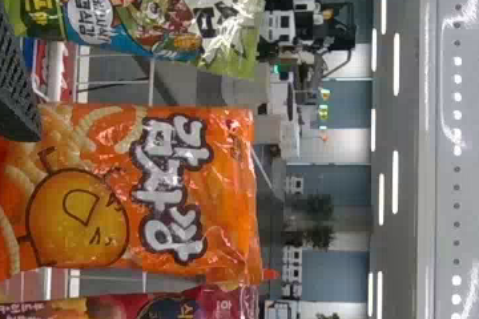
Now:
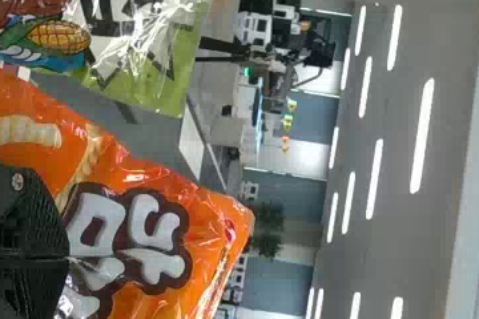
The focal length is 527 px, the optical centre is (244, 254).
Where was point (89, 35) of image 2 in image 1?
[201, 38]
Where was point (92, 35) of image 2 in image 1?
[203, 38]
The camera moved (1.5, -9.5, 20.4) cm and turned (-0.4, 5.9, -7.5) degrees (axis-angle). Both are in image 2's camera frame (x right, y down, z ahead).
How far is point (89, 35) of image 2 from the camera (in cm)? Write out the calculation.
Match in image 1: (201, 38)
Lens distortion: small
With the camera's turn undone = (201, 38) rotated by (0.4, -5.9, 7.5) degrees = (175, 24)
Shift in x = 175 - 89 = 86 px
Pixels from centre = 175 - 244 = -69 px
Depth = (focal length · move right - pixels from centre · move ahead) / shift = (527 · 1.5 - (-69) · 20.4) / 86 = (790.5 - (-1407.6)) / 86 = 2198.1 / 86 = 25.6 cm
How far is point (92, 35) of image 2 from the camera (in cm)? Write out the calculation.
Match in image 1: (203, 38)
Lens distortion: small
With the camera's turn undone = (203, 38) rotated by (0.4, -5.9, 7.5) degrees = (177, 24)
Shift in x = 177 - 92 = 85 px
Pixels from centre = 177 - 244 = -67 px
Depth = (focal length · move right - pixels from centre · move ahead) / shift = (527 · 1.5 - (-67) · 20.4) / 85 = (790.5 - (-1366.8)) / 85 = 2157.3 / 85 = 25.4 cm
